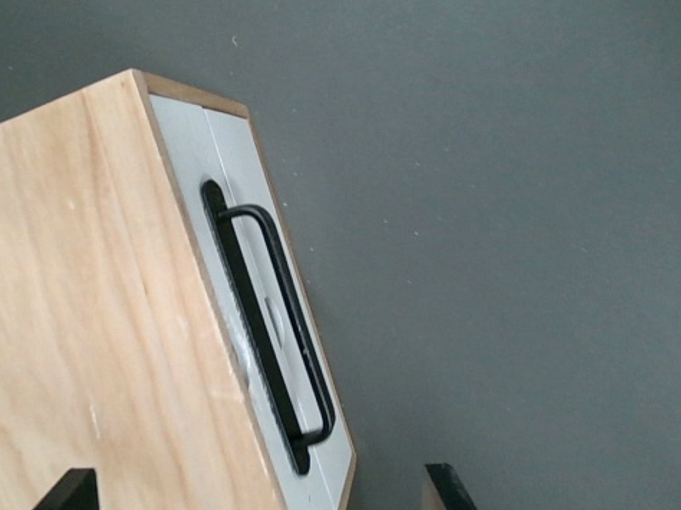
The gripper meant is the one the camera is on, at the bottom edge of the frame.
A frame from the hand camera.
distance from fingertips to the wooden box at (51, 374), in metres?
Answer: Distance from the claw tips to the wooden box at (51, 374) is estimated at 0.23 metres.
